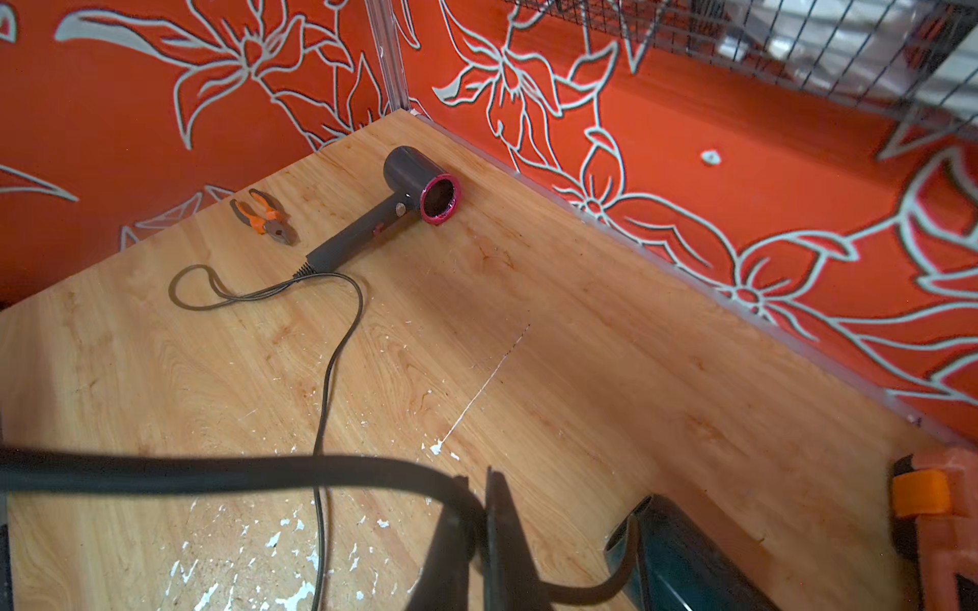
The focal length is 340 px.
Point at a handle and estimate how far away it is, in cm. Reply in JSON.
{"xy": [337, 249], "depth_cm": 47.6}
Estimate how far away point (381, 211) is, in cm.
49.8
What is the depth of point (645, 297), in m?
0.444
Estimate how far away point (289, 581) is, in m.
0.296
